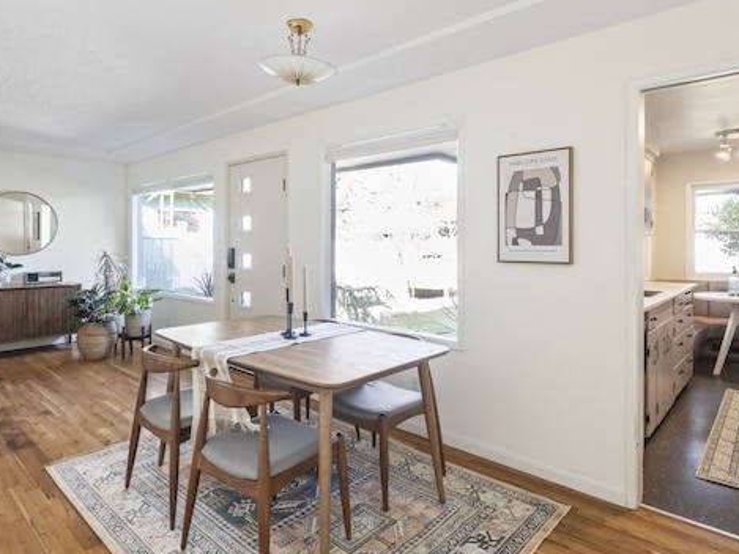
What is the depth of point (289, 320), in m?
2.652
